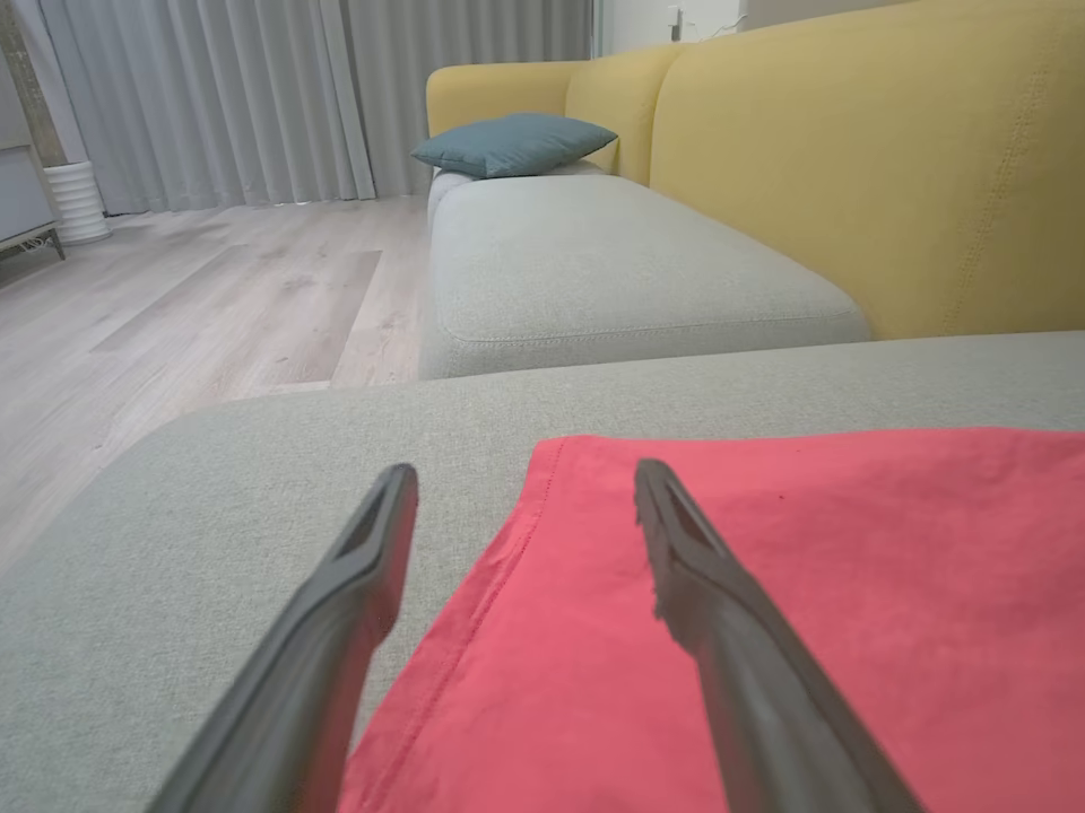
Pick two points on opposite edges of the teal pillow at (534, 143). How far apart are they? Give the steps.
Physical size: about 65.7 cm
Endpoints: (413, 152), (616, 137)
Apparent size = sqrt((616 - 413)^2 + (152 - 137)^2) = 204 px
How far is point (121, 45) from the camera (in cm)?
298.6
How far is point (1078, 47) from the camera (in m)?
0.495
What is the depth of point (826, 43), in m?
0.814
